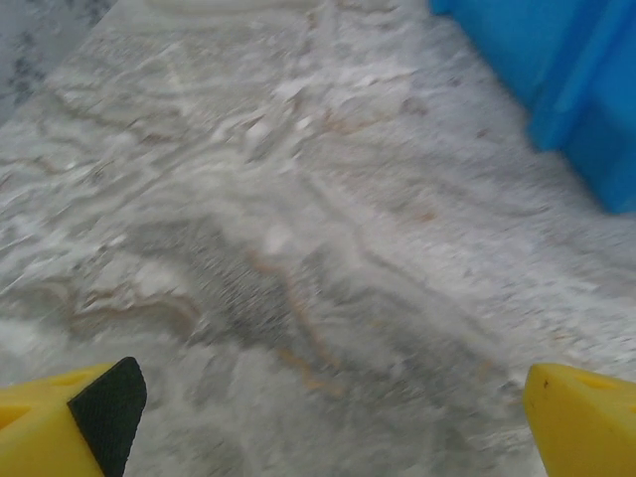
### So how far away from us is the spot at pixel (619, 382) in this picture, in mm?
77 mm

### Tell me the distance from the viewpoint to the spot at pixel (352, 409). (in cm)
13.0 cm

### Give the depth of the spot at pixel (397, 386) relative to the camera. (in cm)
13.4 cm

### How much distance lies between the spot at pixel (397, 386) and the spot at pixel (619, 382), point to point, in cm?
7.0 cm

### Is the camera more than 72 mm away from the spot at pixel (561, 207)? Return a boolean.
True

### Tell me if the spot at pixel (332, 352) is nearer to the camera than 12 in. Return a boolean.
True

